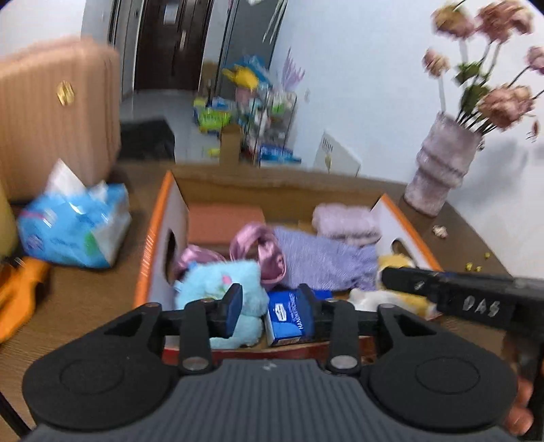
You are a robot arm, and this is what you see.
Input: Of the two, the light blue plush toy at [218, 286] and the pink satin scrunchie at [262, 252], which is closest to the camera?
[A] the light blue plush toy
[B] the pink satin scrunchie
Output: [A] the light blue plush toy
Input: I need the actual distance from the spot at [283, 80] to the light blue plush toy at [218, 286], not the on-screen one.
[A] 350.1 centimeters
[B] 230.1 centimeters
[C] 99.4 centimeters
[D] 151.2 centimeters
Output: [B] 230.1 centimeters
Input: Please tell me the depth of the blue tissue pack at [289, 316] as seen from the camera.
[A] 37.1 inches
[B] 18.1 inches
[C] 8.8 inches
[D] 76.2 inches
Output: [C] 8.8 inches
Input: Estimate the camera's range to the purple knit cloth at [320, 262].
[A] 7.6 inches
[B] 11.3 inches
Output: [B] 11.3 inches
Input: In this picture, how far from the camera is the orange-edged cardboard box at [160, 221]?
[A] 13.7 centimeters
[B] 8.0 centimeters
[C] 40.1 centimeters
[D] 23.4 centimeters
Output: [D] 23.4 centimeters
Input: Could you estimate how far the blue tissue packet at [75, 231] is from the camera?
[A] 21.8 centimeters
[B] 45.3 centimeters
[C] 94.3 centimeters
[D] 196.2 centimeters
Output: [A] 21.8 centimeters
